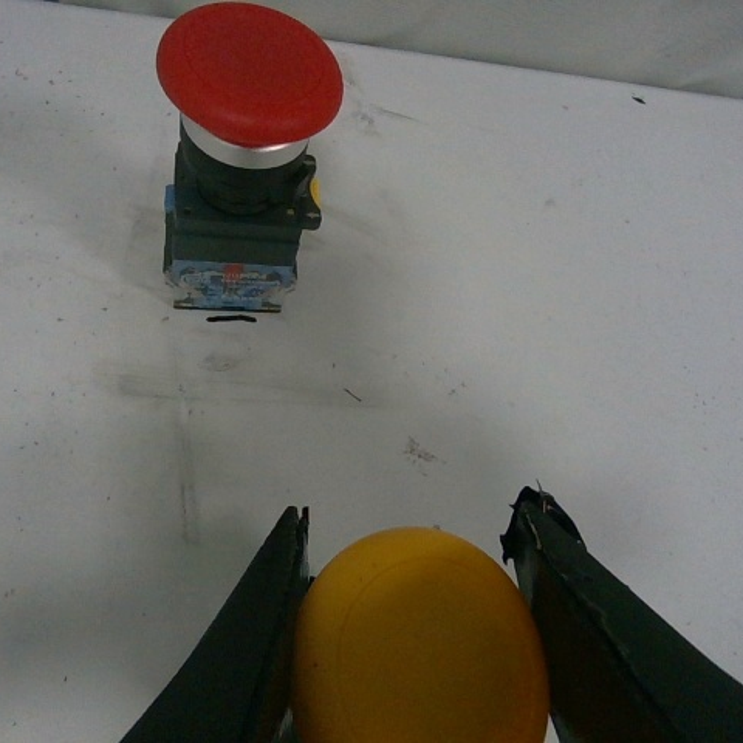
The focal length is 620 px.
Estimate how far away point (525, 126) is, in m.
0.253
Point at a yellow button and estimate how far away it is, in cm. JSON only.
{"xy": [417, 633], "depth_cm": 7.7}
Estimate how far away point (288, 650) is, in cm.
7.5
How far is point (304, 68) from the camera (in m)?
0.127
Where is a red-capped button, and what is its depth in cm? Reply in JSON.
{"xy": [245, 155], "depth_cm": 12.9}
